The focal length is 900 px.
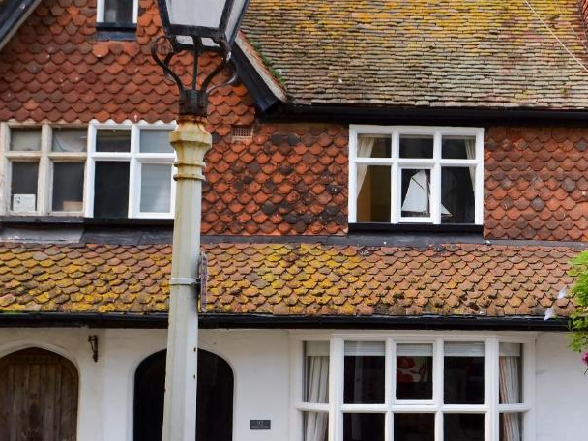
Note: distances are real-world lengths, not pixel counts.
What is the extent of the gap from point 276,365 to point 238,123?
292cm

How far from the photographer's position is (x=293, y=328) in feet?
33.2

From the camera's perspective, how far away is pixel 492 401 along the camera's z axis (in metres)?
10.0

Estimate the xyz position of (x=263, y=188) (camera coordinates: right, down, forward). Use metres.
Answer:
(-0.36, -0.38, 10.81)

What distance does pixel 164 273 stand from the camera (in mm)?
10224

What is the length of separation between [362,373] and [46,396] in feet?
12.1

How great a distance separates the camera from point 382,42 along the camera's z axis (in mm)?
11765

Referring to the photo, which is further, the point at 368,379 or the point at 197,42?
the point at 368,379

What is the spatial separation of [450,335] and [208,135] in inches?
239

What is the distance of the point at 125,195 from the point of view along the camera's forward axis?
36.4ft

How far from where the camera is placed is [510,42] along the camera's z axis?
1184 centimetres

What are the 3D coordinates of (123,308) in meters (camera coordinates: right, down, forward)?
(-1.78, 0.92, 9.67)

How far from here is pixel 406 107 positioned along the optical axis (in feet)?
34.7

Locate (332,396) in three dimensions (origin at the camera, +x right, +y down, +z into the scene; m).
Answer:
(0.43, 1.96, 10.06)

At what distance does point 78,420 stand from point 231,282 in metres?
2.41

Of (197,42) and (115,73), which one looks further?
(115,73)

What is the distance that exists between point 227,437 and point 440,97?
186 inches

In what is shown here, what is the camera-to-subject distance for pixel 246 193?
426 inches

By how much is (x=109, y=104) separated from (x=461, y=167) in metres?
4.31

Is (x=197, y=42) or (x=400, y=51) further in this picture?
(x=400, y=51)

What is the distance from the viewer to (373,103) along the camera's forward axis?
1057 centimetres
